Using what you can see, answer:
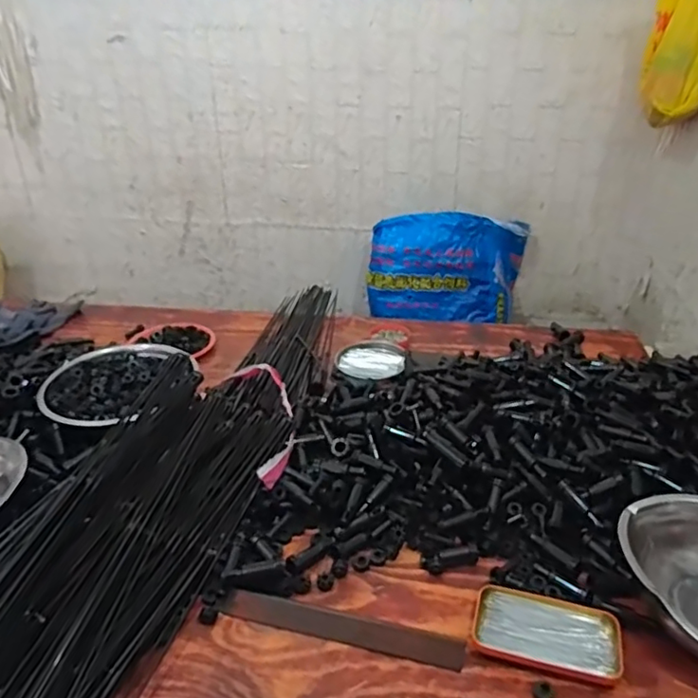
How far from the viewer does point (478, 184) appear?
1.90m

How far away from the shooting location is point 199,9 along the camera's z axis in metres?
1.78

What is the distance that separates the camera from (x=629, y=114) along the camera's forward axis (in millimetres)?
1688

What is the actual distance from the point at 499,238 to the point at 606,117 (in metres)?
0.49

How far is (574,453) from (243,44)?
5.249 ft

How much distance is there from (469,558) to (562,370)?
16.77 inches

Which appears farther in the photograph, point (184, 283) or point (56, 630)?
point (184, 283)

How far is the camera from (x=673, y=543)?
2.142ft

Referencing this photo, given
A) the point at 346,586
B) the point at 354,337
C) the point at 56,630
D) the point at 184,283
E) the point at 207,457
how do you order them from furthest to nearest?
1. the point at 184,283
2. the point at 354,337
3. the point at 207,457
4. the point at 346,586
5. the point at 56,630

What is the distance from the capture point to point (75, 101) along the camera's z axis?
199.7 cm

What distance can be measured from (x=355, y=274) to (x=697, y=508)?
1.60 metres

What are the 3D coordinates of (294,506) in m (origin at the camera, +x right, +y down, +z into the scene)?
(-0.066, 0.197, 0.749)

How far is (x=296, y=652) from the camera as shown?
0.60 m

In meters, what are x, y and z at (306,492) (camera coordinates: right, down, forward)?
(-0.051, 0.182, 0.759)

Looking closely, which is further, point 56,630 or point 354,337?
point 354,337

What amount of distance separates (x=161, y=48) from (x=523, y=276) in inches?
55.68

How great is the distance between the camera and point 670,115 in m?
1.38

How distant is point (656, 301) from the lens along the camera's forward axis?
1.74 m

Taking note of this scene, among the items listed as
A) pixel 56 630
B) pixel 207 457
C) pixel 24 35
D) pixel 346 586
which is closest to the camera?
pixel 56 630

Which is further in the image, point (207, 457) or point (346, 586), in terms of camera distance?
point (207, 457)

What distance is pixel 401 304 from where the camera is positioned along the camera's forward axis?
1918 millimetres

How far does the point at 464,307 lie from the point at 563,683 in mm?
1441

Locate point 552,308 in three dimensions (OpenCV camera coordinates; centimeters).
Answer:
(75.4, -15.0, 210.0)
